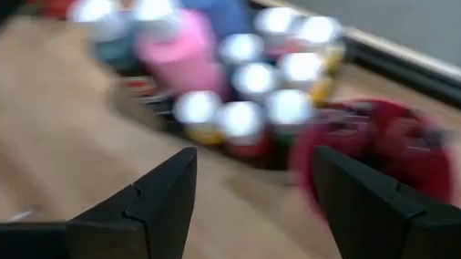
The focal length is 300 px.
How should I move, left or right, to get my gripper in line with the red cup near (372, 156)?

Right

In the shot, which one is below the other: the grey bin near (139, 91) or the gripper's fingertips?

The gripper's fingertips

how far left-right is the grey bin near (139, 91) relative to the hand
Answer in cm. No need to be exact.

Left 9 cm

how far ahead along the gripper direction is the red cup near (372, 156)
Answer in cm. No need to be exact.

6 cm

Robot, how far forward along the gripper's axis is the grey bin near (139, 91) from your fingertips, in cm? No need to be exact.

15 cm

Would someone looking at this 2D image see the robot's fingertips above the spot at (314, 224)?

Yes

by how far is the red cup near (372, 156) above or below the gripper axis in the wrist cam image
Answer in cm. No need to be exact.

Down 4 cm

